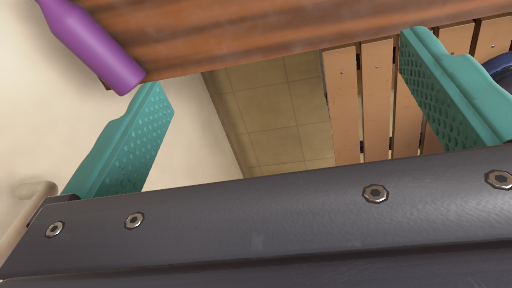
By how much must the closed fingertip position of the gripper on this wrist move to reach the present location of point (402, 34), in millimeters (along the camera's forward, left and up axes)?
(-20, -51, 13)

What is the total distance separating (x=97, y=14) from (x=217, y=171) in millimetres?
1120

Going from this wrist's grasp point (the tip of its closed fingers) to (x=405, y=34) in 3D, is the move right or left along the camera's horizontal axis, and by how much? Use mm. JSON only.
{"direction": "right", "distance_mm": 52}

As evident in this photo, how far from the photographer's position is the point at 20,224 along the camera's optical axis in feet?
1.54

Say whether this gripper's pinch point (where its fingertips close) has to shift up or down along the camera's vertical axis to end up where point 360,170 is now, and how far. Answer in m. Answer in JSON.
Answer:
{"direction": "down", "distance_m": 0.038}

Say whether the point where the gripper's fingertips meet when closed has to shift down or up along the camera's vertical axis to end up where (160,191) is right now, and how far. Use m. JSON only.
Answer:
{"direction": "down", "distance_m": 0.043}

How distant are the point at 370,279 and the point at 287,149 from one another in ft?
6.34

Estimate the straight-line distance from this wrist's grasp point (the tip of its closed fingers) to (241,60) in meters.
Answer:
0.44

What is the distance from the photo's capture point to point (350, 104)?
71.0cm

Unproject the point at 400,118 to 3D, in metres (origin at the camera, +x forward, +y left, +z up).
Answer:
(0.726, -0.334, 0.059)

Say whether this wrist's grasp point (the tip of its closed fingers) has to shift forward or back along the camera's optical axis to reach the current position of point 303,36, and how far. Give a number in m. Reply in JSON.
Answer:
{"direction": "forward", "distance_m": 0.385}

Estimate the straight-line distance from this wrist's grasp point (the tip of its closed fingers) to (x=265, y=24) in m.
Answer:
0.41

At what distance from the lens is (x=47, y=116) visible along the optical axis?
0.66 metres

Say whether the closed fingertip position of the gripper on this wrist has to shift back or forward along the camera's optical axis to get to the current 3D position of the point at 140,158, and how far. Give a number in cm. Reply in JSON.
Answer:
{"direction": "back", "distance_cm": 2.0}

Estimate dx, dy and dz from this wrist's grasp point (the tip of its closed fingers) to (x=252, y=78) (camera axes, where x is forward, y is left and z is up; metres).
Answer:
(1.496, 0.027, 0.311)

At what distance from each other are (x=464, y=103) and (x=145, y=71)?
1.955ft

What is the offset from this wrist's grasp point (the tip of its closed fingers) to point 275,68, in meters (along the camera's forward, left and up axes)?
(1.447, -0.090, 0.351)

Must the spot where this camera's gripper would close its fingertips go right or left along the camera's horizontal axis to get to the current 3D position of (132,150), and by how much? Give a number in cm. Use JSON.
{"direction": "left", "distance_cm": 5.7}

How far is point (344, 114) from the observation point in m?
0.73

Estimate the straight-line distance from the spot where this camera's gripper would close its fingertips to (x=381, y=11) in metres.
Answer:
0.43
